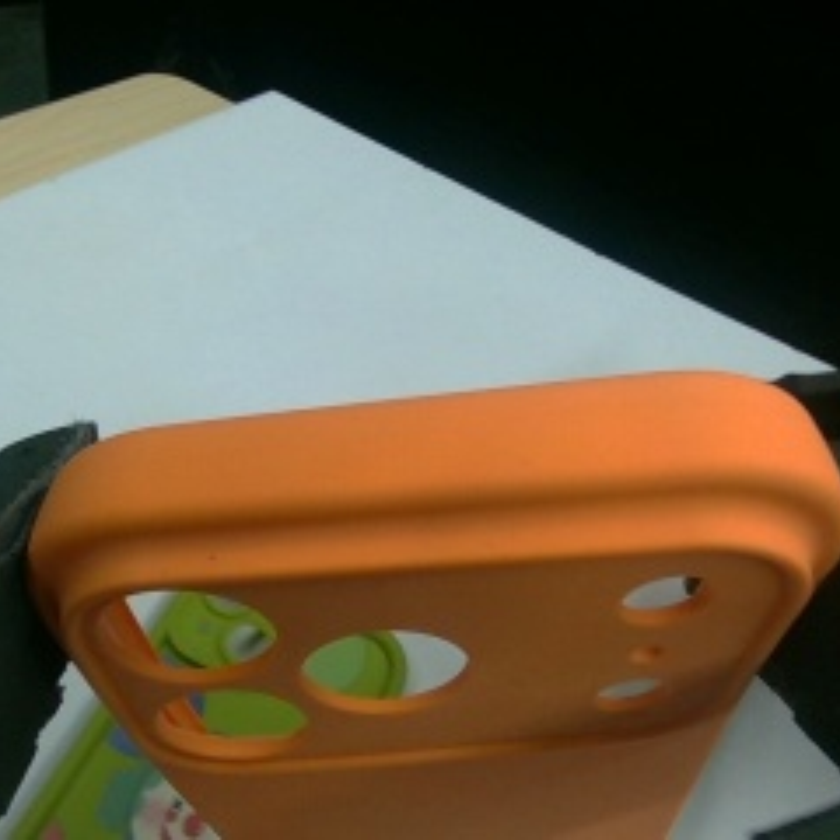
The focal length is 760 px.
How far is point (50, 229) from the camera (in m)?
0.368
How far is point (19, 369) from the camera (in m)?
0.303
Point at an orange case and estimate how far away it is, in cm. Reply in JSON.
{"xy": [593, 526], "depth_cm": 6.1}
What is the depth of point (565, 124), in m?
0.728
